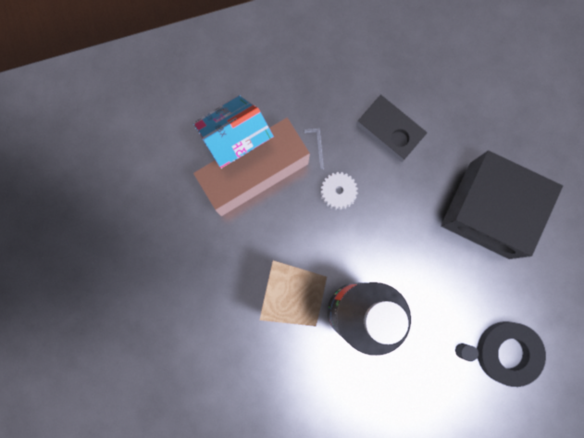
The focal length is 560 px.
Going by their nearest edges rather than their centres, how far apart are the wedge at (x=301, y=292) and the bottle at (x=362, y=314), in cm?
0.7
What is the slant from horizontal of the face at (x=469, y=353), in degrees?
0
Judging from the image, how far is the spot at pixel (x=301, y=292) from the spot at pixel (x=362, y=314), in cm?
13.3
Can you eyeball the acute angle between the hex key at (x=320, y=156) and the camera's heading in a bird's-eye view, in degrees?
8
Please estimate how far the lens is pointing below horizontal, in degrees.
83
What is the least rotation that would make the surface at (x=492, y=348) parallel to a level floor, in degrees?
0
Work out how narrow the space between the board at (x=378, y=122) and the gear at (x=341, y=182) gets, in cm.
5.1
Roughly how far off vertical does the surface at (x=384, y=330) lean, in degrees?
90
